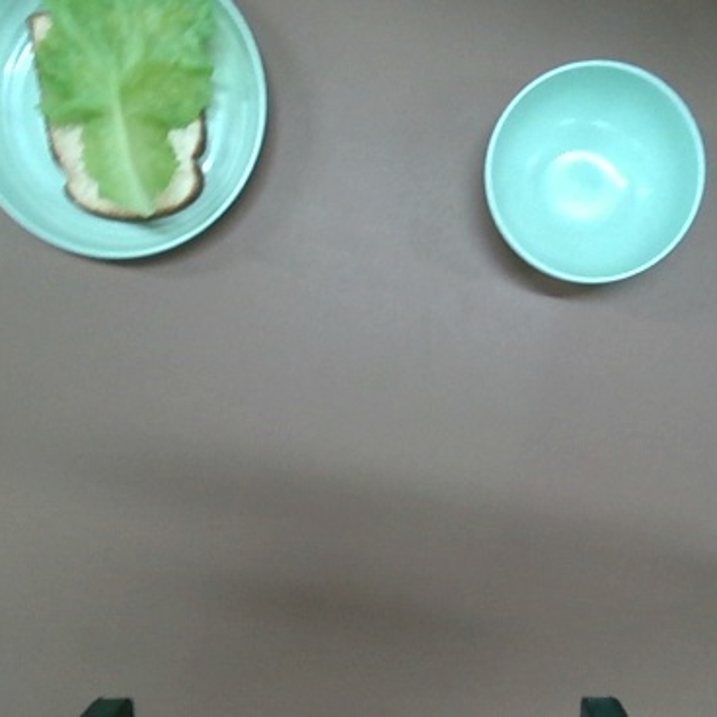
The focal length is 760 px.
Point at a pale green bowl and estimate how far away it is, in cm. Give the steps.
Location: (593, 168)
Opposite edges: (595, 61), (595, 283)
Apparent span = 283 - 61 = 222 px
Actual span ≈ 13.4 cm
Depth = focal length * actual span / apparent span = 760 * 13.4 / 222 = 45.9 cm
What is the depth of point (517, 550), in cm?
54.0
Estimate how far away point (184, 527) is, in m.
0.54
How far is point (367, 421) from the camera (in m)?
0.53
